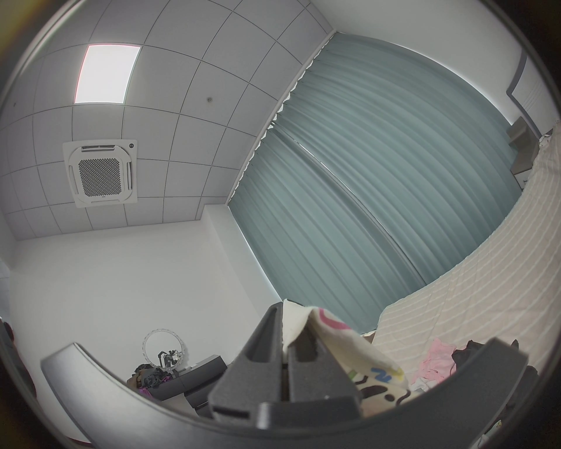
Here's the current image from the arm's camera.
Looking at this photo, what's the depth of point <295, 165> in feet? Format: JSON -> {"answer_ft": 5.8}
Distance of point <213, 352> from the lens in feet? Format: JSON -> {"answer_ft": 4.7}
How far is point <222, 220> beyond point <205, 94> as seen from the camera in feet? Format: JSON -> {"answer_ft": 4.3}
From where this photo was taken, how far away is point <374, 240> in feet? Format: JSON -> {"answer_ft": 4.1}
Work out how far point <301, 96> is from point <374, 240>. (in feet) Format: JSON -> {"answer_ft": 6.2}
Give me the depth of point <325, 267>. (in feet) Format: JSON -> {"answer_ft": 5.4}
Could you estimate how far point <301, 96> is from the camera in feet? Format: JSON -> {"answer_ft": 5.1}
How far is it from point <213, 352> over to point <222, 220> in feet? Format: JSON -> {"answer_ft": 6.5}
